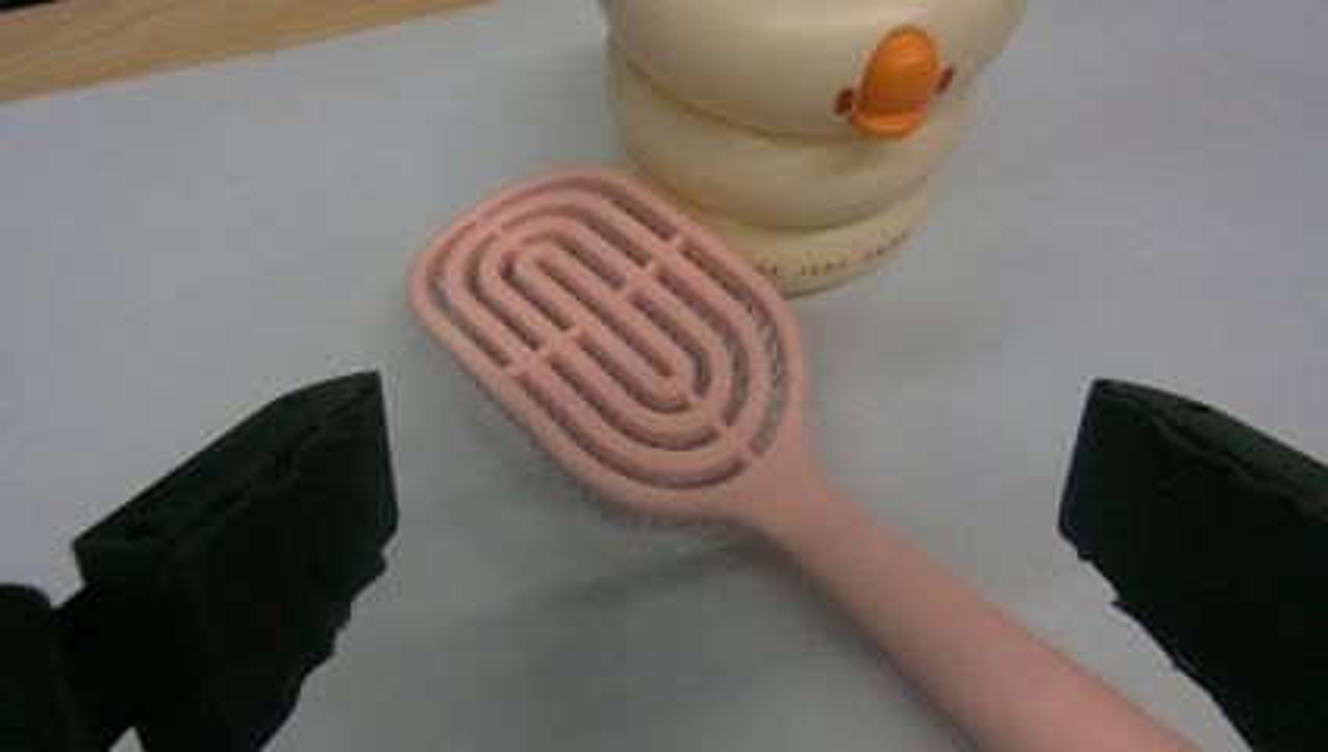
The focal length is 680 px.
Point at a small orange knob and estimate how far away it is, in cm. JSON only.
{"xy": [900, 76], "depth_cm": 13.7}
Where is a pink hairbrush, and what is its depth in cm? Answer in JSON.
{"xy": [615, 327], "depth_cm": 18.0}
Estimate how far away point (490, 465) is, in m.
0.193
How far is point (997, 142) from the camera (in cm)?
24.6
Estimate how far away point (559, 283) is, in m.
0.189
